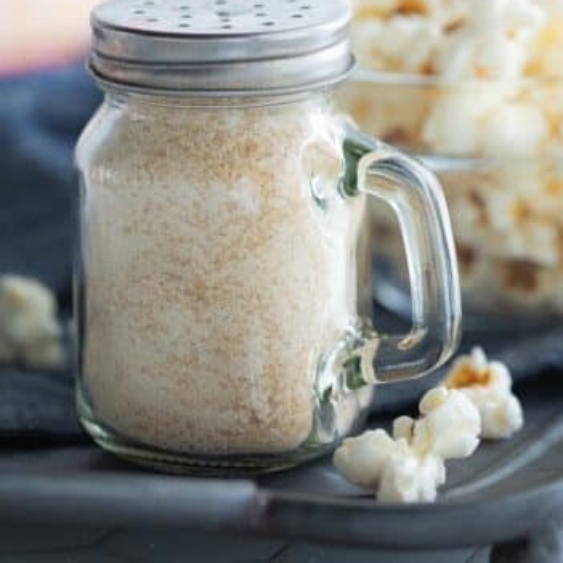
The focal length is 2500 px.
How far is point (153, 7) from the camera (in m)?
0.47
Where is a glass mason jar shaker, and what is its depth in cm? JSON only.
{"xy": [239, 234], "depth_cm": 45.0}
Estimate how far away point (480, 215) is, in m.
0.53
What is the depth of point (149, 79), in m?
0.45
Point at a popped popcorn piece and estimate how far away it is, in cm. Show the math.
Position in the image: (488, 393)
Edge pixels: (464, 356), (512, 433)
Size in the image = sqrt((512 - 464)**2 + (433 - 356)**2) = 91 px
Real size ~ 1.7 cm
Distance = focal length * real size / size in the image = 2500 * 1.7 / 91 = 46.7 cm
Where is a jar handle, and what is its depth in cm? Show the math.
Position in the image: (421, 260)
Edge pixels: (392, 148), (424, 372)
Size in the image = sqrt((424 - 392)**2 + (372 - 148)**2) = 226 px
Real size ~ 4.2 cm
Distance = focal length * real size / size in the image = 2500 * 4.2 / 226 = 46.5 cm
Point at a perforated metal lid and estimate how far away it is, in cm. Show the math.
Position in the image: (222, 40)
Edge pixels: (93, 40), (347, 37)
Size in the image = sqrt((347 - 93)**2 + (40 - 37)**2) = 254 px
Real size ~ 4.6 cm
Distance = focal length * real size / size in the image = 2500 * 4.6 / 254 = 45.3 cm
